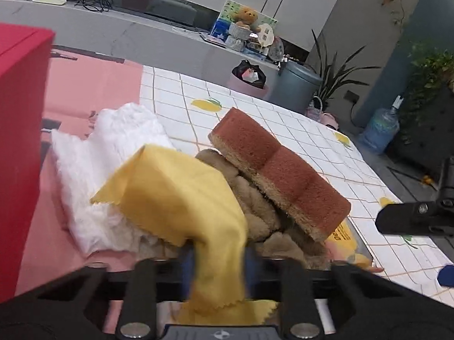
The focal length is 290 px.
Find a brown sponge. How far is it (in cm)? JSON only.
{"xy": [278, 174], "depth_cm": 19.1}
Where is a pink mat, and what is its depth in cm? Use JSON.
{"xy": [84, 89], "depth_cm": 32.9}
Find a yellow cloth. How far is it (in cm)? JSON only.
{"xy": [181, 198], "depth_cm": 14.2}
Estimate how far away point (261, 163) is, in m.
0.198
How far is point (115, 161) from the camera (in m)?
0.201
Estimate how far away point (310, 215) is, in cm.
18.6
